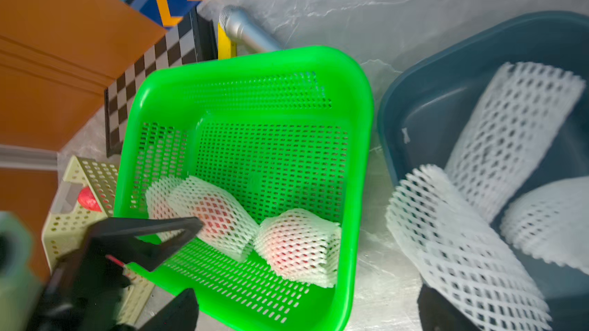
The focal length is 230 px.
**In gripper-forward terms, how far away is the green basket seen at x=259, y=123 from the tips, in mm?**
291 mm.

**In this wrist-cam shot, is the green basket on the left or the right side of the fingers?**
Left.

